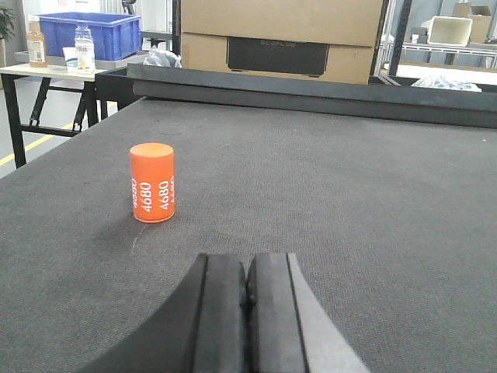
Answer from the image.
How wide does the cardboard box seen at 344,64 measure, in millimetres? about 82 millimetres
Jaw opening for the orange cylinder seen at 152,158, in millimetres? about 45 millimetres
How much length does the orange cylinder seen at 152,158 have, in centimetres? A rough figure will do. about 9 centimetres
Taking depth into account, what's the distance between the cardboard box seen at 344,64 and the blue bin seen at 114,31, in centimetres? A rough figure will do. about 102 centimetres
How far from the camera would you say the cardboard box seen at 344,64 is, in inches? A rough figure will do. about 36 inches
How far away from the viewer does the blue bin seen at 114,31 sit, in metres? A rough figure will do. about 1.54 metres
